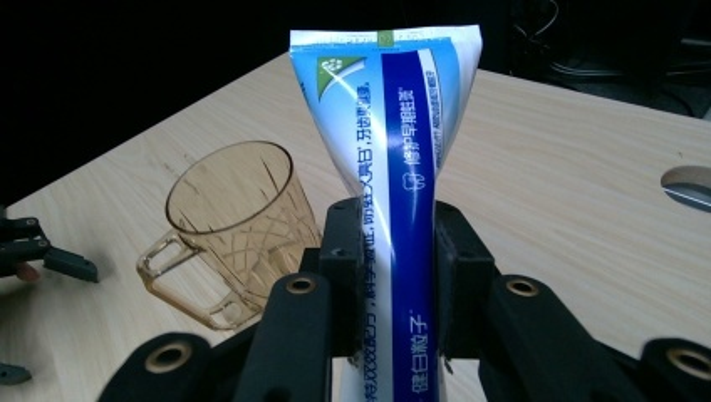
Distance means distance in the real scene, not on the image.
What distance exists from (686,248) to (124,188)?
1.677ft

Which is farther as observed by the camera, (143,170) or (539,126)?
(143,170)

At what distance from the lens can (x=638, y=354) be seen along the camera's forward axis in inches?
7.78

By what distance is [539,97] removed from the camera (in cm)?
37.5

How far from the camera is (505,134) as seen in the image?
345 millimetres

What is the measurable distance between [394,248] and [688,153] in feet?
1.073

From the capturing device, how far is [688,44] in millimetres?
1298

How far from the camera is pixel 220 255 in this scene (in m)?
0.200

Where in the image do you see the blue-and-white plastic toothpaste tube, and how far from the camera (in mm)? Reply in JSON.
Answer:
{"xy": [394, 151], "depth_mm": 89}

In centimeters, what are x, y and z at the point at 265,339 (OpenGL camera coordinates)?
(-1.4, -2.1, -5.6)

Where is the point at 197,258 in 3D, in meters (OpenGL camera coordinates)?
(-0.136, -0.050, -0.314)

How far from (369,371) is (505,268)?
0.631 feet

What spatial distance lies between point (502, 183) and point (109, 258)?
14.17 inches

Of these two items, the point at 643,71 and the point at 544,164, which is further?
the point at 643,71

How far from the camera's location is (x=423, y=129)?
0.090 m

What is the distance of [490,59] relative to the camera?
1309 mm

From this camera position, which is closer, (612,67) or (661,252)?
(661,252)

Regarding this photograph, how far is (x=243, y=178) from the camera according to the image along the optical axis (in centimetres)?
24.7
